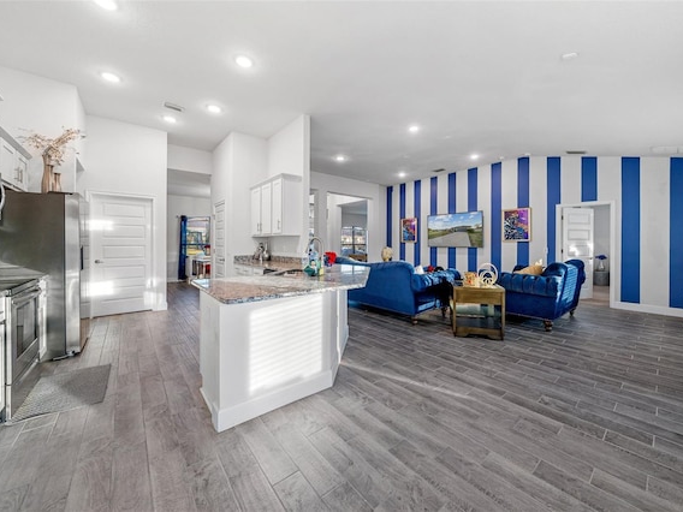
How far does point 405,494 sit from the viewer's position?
142 cm

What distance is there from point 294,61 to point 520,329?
4.31 metres

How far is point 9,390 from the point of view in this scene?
79.8 inches

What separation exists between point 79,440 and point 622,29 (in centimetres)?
485

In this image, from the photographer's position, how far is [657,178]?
514cm

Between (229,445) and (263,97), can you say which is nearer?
(229,445)

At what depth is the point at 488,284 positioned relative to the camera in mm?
3827

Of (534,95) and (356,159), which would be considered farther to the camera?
(356,159)

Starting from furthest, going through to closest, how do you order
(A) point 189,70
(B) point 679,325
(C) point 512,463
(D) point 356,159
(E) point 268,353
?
(D) point 356,159 > (B) point 679,325 > (A) point 189,70 > (E) point 268,353 > (C) point 512,463

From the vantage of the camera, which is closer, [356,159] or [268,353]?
[268,353]

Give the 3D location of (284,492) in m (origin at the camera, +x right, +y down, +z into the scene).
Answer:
(-0.27, 1.13, 1.44)

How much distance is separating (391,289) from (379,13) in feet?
10.6

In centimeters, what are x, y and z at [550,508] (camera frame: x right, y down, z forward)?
(94, 114, 132)

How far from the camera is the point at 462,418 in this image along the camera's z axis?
2.01 m

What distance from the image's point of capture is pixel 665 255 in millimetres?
5077

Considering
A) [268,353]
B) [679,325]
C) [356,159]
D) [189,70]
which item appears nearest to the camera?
[268,353]

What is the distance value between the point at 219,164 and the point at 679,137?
7528 mm

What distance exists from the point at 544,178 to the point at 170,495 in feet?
24.6

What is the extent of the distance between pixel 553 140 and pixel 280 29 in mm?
4771

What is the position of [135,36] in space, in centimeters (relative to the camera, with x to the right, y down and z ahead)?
(-192, -205, 286)

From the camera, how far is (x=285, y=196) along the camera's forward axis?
15.2 feet

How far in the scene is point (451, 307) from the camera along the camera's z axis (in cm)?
403

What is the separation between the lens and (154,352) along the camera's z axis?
327cm
